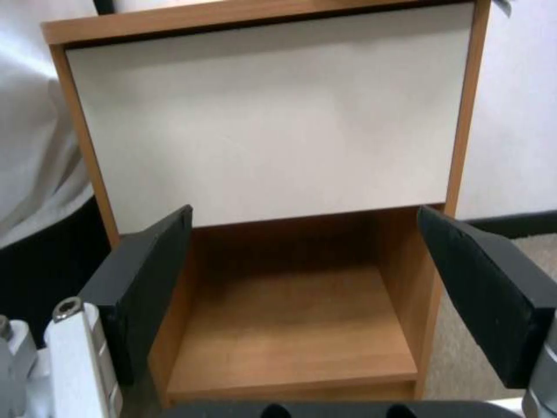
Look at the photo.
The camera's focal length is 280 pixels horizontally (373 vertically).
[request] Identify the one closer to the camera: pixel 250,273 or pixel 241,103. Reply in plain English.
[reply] Pixel 241,103 is closer to the camera.
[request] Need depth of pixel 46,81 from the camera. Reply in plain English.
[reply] Maybe 293 mm.
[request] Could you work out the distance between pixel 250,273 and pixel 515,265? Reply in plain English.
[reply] roughly 536 mm
